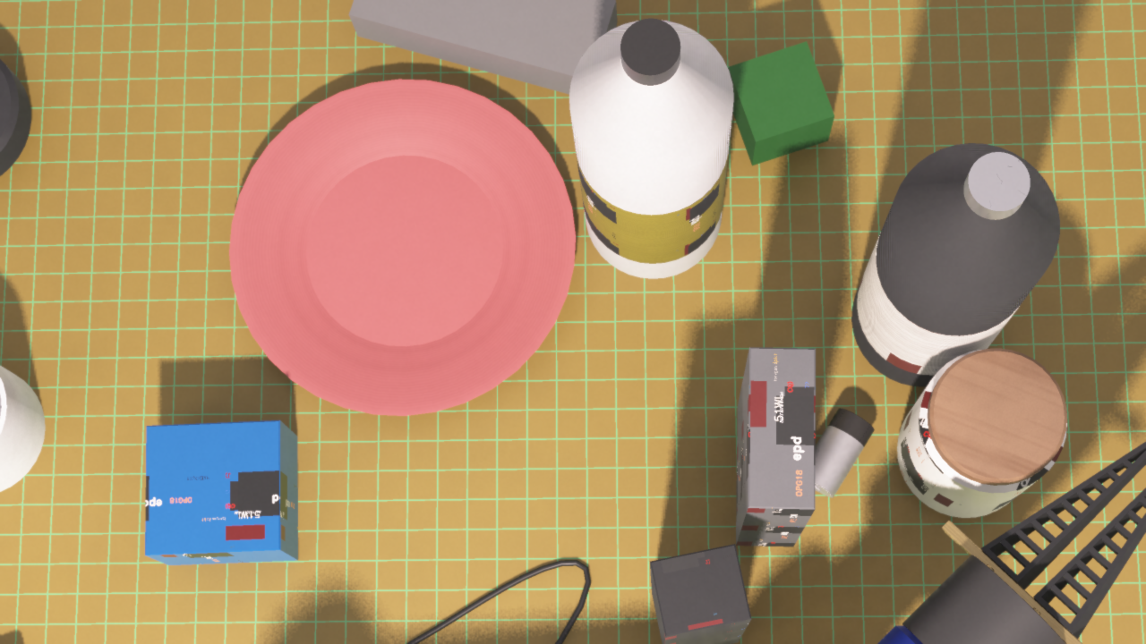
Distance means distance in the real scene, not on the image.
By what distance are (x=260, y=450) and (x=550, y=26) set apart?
1.072 ft

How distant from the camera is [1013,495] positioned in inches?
46.90

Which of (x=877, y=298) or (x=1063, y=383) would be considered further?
(x=1063, y=383)

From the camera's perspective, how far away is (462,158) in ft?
4.386

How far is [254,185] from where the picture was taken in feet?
4.358

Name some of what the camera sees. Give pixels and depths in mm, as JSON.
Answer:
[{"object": "jar", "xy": [982, 432], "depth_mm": 1149}, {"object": "plate", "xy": [402, 247], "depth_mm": 1328}]

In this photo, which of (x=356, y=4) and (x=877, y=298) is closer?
(x=877, y=298)

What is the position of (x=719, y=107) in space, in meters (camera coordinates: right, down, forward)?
(0.077, -0.113, 1.088)

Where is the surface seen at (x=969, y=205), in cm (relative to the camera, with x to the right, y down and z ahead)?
(19.5, -5.8, 101.7)

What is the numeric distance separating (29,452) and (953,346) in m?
0.574

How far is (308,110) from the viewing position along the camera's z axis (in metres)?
1.337

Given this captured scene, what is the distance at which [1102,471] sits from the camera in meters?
1.099

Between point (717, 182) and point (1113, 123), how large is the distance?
1.014ft

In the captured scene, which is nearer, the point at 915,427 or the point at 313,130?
the point at 915,427

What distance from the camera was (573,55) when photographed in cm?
131.4

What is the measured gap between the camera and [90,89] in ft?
4.477

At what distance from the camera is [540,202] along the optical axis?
1.321 m

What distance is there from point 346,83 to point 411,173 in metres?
0.077
